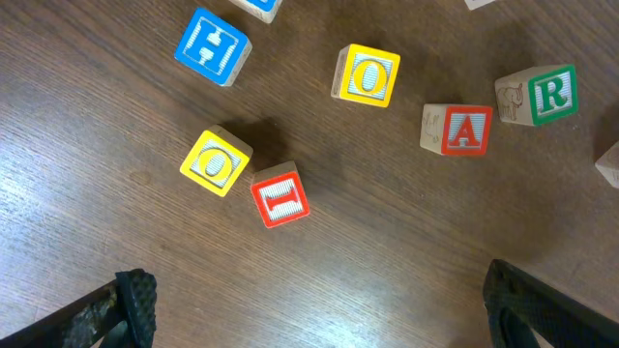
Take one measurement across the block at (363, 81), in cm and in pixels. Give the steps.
True size ≈ 3.0 cm
Edge pixels: (359, 102), (371, 48)
Apparent size = √((371 - 359)² + (102 - 48)²) = 55 px
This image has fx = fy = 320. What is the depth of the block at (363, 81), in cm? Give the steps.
Distance = focal length · true size / apparent size = 320 · 3.0 / 55 = 17.5 cm
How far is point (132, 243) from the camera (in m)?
0.222
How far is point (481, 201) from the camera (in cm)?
23.8
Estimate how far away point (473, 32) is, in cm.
20.6
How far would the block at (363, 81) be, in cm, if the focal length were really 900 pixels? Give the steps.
Distance = focal length · true size / apparent size = 900 · 3.0 / 55 = 49.1 cm
